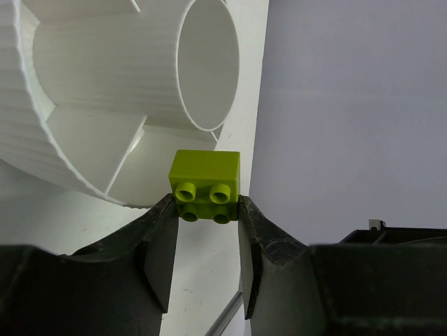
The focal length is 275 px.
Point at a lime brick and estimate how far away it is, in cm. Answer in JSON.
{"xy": [205, 182], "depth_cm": 12.4}
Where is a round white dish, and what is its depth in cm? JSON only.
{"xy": [104, 70], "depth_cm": 12.4}
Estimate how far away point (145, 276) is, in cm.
8.0
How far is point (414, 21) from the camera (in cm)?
46.2
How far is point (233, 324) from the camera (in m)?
0.636
